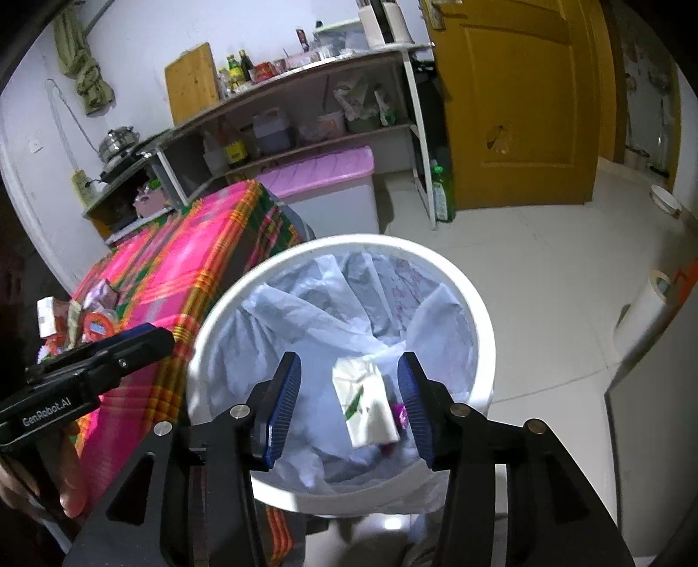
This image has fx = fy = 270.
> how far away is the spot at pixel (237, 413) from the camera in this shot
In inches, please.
2.9
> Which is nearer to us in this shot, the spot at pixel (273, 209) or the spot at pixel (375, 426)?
spot at pixel (375, 426)
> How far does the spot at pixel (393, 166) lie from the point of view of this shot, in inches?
51.2
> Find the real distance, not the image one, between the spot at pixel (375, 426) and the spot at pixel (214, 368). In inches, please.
6.6
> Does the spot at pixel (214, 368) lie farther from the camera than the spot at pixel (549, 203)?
No.
